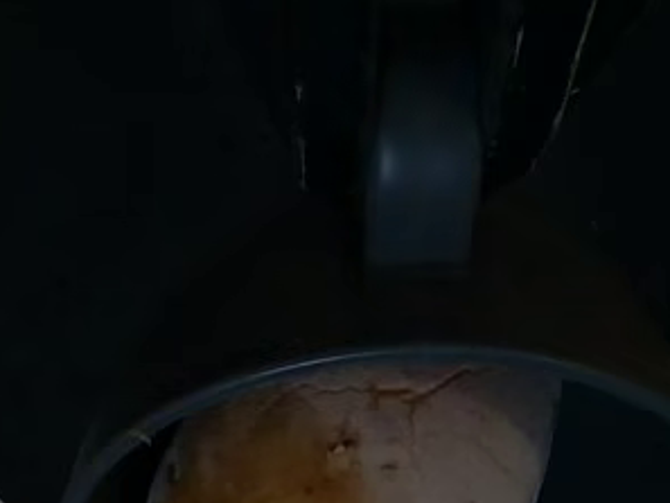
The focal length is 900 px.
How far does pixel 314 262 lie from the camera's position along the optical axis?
92 mm

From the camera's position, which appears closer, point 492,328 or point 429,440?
point 492,328

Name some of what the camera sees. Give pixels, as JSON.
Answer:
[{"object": "dark round cup", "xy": [596, 438]}]

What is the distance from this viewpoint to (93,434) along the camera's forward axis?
0.104 metres

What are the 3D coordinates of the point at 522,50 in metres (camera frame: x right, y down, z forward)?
(0.016, -0.016, 0.075)

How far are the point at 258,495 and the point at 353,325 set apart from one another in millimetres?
33

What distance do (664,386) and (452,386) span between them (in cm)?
2.6

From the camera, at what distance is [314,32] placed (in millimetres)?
75

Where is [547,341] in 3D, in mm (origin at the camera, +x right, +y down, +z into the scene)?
(20, 9, 84)

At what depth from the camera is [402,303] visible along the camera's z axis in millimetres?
82

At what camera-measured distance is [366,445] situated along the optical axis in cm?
10.1

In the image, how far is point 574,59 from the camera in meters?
0.076

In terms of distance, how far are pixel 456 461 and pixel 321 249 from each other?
0.109ft

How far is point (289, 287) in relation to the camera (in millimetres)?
91

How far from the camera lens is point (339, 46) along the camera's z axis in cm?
7.5
